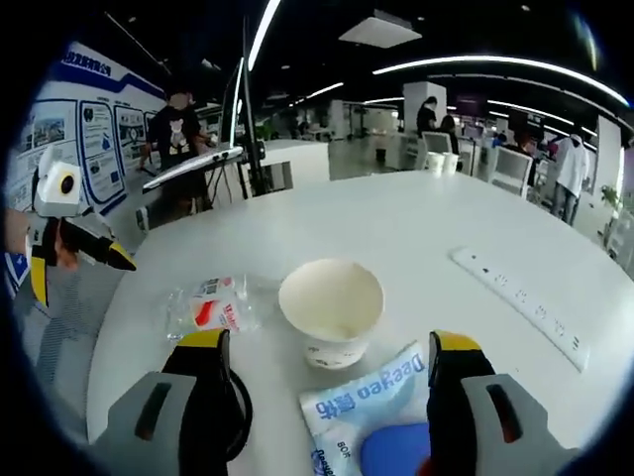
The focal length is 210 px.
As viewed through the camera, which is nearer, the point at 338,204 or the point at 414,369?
the point at 414,369

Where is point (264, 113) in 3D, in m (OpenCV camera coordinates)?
(-1.463, -3.020, 4.118)

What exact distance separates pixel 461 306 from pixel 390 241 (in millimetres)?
157

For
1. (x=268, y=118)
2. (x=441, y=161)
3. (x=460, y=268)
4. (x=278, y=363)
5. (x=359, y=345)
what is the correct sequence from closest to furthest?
(x=359, y=345), (x=278, y=363), (x=460, y=268), (x=441, y=161), (x=268, y=118)

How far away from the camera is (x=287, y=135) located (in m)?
4.46

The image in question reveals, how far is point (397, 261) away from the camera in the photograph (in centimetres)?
27.8

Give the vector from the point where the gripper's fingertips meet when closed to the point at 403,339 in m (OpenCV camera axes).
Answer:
(0.062, 0.038, 0.047)

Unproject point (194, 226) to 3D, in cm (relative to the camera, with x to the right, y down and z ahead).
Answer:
(-31.9, -3.6, 43.1)

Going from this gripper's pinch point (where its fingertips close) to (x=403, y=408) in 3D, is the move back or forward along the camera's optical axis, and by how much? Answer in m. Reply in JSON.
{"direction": "back", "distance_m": 0.018}

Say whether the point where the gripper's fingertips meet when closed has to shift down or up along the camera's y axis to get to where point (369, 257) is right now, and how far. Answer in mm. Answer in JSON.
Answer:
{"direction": "up", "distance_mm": 33}

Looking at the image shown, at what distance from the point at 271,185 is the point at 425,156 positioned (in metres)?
2.09

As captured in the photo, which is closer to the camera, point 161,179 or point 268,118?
point 161,179

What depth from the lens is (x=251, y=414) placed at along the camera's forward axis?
4.43 inches

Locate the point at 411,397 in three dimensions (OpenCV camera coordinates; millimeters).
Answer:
(63, 116, 115)

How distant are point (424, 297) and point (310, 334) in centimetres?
16.5

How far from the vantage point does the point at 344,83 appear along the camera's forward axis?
398.2cm

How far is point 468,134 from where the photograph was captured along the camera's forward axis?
232.0 cm

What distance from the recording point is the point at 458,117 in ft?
7.70

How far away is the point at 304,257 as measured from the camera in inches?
11.88

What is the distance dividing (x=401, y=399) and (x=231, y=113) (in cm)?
59.2

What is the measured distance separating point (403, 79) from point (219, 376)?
5834 mm

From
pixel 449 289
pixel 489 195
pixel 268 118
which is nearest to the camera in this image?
pixel 449 289

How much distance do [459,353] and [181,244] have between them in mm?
468

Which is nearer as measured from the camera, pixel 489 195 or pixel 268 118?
pixel 489 195

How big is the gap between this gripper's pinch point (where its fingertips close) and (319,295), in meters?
0.04

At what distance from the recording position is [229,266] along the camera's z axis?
291 mm

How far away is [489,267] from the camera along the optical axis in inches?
9.56
